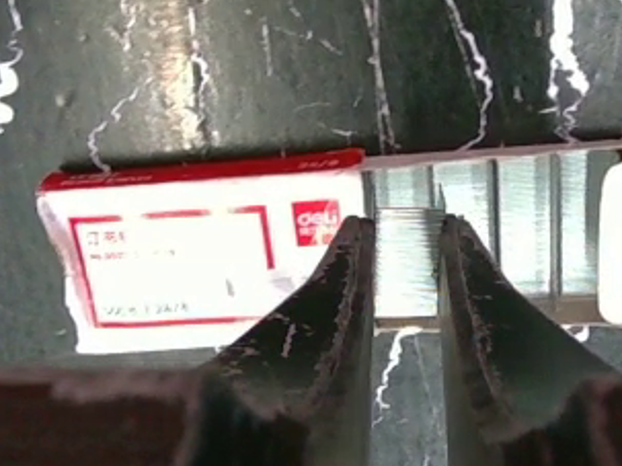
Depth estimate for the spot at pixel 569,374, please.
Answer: about 3.1 in
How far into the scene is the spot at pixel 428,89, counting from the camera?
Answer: about 6.5 in
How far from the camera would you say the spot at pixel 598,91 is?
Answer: about 6.3 in
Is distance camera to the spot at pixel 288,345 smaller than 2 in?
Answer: no
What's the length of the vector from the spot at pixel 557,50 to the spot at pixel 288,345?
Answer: about 3.8 in
